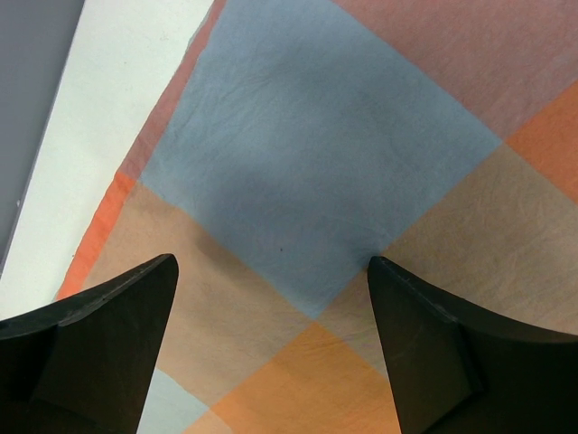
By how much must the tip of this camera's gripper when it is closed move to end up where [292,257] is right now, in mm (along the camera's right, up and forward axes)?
(9, 2, 6)

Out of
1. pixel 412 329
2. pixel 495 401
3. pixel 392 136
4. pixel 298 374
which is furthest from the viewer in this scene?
pixel 298 374

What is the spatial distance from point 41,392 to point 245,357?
12.5 cm

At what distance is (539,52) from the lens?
105 mm

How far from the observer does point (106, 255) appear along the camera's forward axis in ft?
0.62

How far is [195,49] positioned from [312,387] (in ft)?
0.54

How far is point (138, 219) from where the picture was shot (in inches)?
6.79

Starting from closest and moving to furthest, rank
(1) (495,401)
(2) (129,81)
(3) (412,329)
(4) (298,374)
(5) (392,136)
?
(1) (495,401) < (3) (412,329) < (5) (392,136) < (2) (129,81) < (4) (298,374)

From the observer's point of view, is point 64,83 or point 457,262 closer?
point 457,262

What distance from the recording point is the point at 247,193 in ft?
0.49

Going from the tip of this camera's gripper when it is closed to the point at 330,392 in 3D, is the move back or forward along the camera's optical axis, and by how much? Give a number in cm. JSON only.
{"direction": "forward", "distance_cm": 2.7}

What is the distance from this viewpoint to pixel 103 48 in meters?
0.15

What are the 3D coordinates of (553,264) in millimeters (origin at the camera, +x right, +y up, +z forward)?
(96, -15, 125)

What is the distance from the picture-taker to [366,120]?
0.13 metres

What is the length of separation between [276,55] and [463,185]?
0.08 meters

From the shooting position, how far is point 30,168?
20.2 centimetres

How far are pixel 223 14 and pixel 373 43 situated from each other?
0.06 metres

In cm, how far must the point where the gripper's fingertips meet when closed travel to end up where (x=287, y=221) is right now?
1.8

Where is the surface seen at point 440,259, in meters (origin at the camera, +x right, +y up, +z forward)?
(0.060, -0.014, 0.137)

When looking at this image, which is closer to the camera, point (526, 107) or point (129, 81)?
point (526, 107)

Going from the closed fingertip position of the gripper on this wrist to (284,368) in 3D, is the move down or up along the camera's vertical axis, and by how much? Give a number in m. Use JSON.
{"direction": "down", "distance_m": 0.057}

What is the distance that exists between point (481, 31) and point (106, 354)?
14.3 centimetres

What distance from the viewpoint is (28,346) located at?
6.5 centimetres

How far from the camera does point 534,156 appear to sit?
0.12 metres

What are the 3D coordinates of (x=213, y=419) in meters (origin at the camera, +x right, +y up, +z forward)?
(-0.044, -0.120, 0.213)
